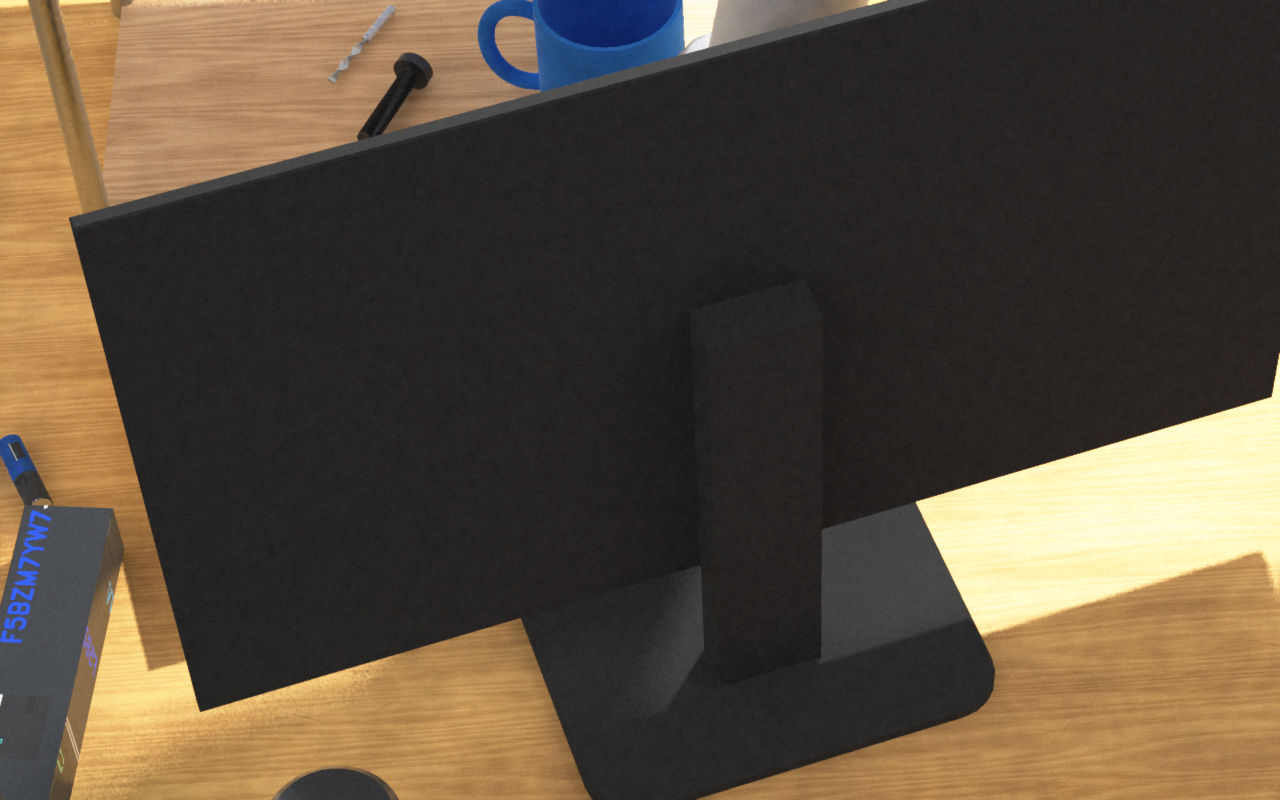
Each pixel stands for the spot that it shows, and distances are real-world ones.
Input: Based on this photo, what's the distance between the spot at 1266,187 and the spot at 196,690?
Output: 0.56m.
Input: What's the distance to the spot at 1266,187 from the camera position?
Output: 1.54m.
Input: how far past the monitor at 695,362 is the spot at 112,436, depth-wise
Output: 0.31m.
Input: I want to know how far the battery at 23,471 is from the camera.
Output: 1.76m.
